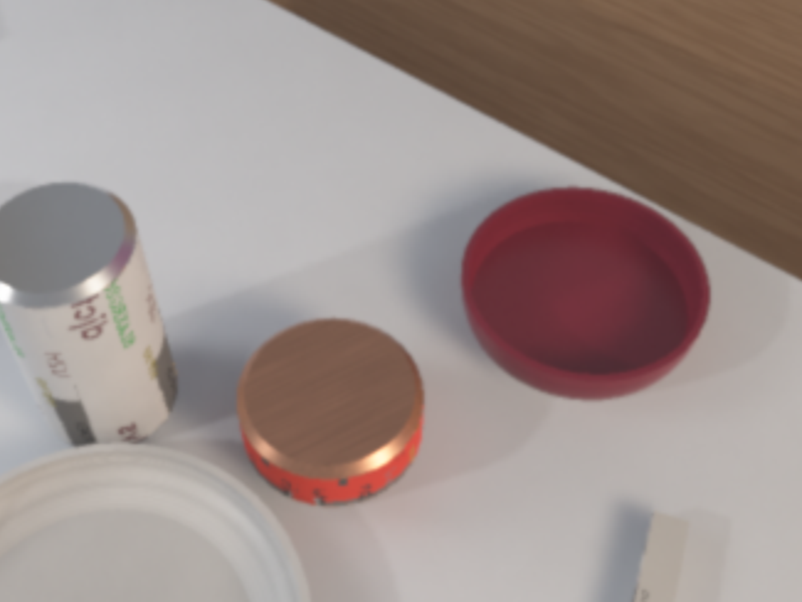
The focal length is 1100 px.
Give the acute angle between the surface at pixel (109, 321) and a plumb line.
0°
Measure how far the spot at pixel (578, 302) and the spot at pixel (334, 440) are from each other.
15.9 centimetres
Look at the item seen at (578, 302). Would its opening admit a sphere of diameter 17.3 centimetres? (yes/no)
no
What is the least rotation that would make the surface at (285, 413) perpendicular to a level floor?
90°
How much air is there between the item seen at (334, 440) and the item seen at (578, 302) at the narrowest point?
4.0 centimetres
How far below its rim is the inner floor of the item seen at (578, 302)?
2.0 centimetres
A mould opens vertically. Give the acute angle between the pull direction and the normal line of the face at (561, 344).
0°
